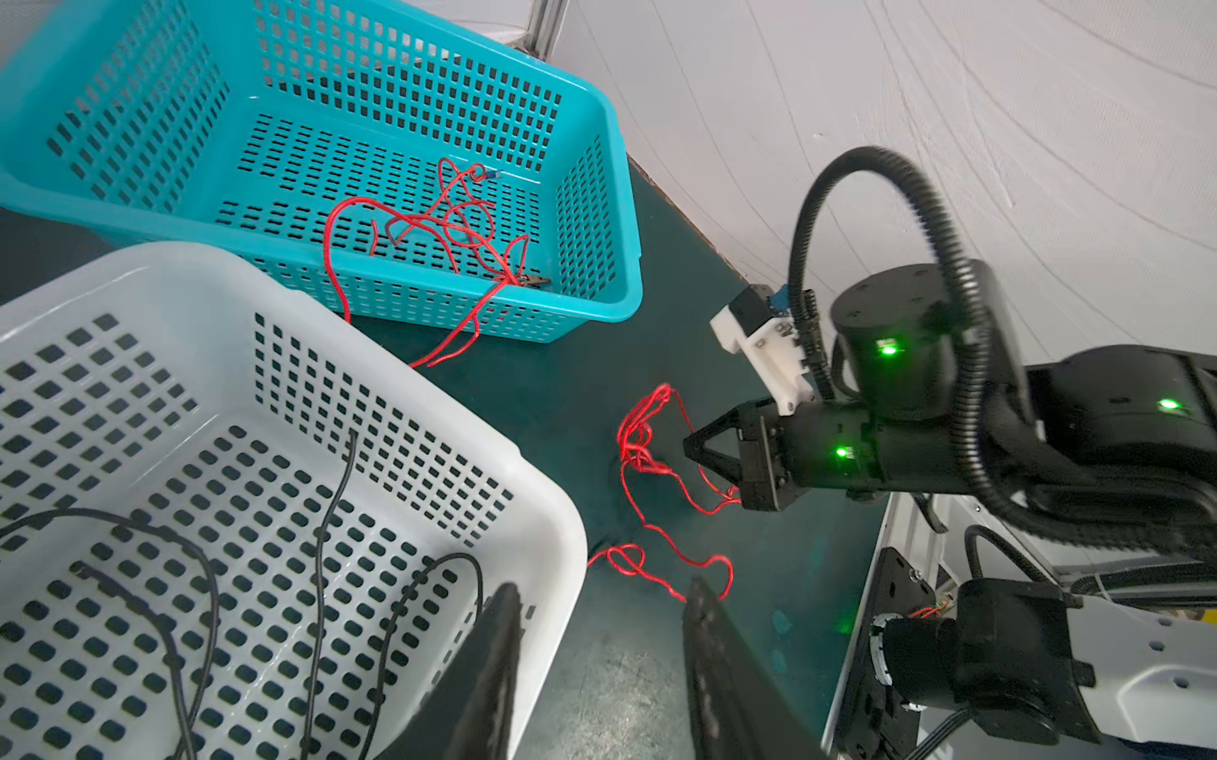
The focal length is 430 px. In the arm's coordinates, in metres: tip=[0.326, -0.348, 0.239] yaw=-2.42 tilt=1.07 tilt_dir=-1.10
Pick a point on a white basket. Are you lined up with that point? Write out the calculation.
White basket: at (187, 384)
Spot straight below the gripper: (457, 632)
Error right in the picture ≈ -0.169 m
Error up in the picture ≈ 0.110 m
Picture right, in the arm's axes = (cos(yaw), sin(yaw)) = (cos(-2.42), sin(-2.42)) = (-0.751, -0.661)
Picture up, in the arm's axes = (-sin(yaw), cos(yaw)) = (0.661, -0.751)
Move = error right × picture right + error up × picture up = -0.169 × (-0.751, -0.661) + 0.110 × (0.661, -0.751) = (0.200, 0.029) m
Goal = tip + move = (0.326, -0.348) + (0.200, 0.029) = (0.526, -0.319) m
Distance to move = √(0.200² + 0.029²) = 0.202 m
Lined up (within 0.02 m)? 0.202 ≥ 0.02, so no
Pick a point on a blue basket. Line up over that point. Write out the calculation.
Blue basket: at (196, 120)
Spot straight below the gripper: (457, 632)
Error right in the picture ≈ -0.247 m
Error up in the picture ≈ 0.310 m
Picture right, in the arm's axes = (cos(yaw), sin(yaw)) = (cos(-2.42), sin(-2.42)) = (-0.751, -0.661)
Picture up, in the arm's axes = (-sin(yaw), cos(yaw)) = (0.661, -0.751)
Move = error right × picture right + error up × picture up = -0.247 × (-0.751, -0.661) + 0.310 × (0.661, -0.751) = (0.390, -0.070) m
Goal = tip + move = (0.326, -0.348) + (0.390, -0.070) = (0.716, -0.418) m
Distance to move = √(0.390² + (-0.070)²) = 0.396 m
Lined up before the move (within 0.02 m)? 0.396 ≥ 0.02, so no
